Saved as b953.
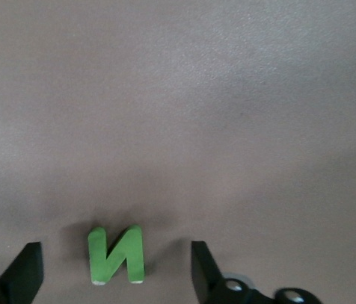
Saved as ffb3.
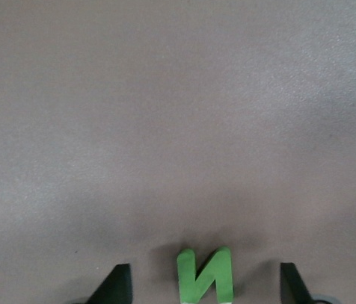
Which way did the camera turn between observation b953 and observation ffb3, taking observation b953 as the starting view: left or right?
left
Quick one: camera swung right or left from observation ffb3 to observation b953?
right
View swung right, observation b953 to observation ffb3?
no
